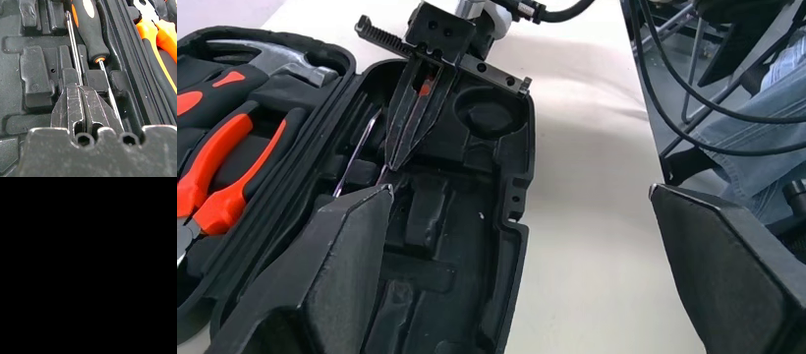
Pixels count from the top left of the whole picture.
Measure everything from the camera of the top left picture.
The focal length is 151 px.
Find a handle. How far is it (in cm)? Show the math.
Position in the image: (88, 23)
Edges: (78, 30), (100, 24)
Size in the image = √((100 - 78)² + (30 - 24)²) = 23 px
Actual size ≈ 2.2 cm
Depth = focal length · actual size / size in the image = 151 · 2.2 / 23 = 14.4 cm
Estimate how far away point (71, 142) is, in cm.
4.8
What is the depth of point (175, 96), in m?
0.119
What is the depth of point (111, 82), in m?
0.124
